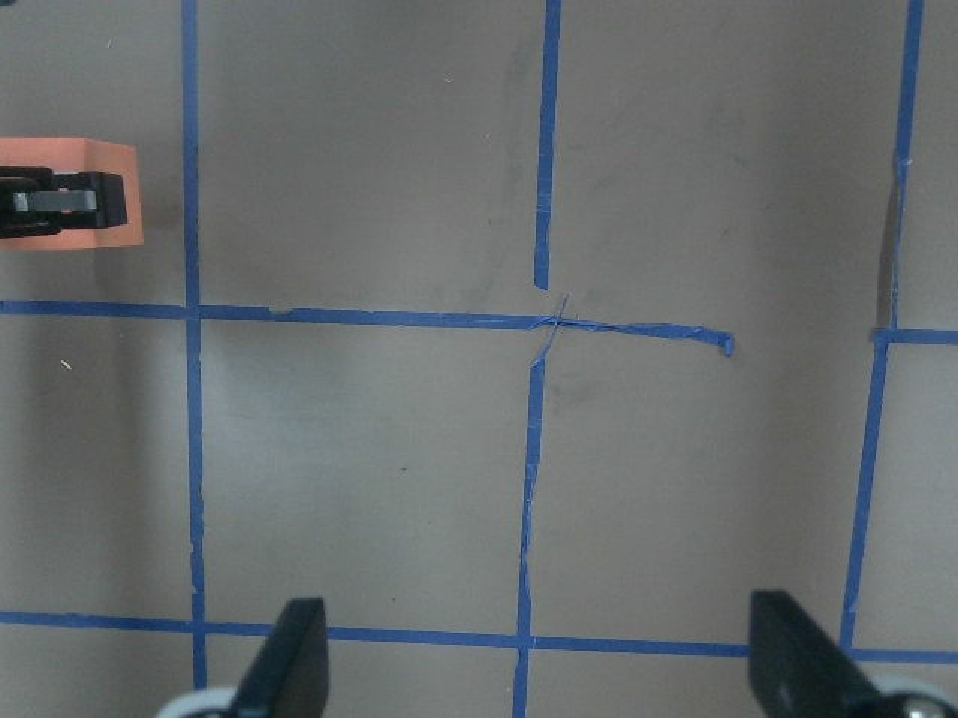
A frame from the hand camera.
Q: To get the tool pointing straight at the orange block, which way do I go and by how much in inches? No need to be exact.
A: 9 left, 6 up
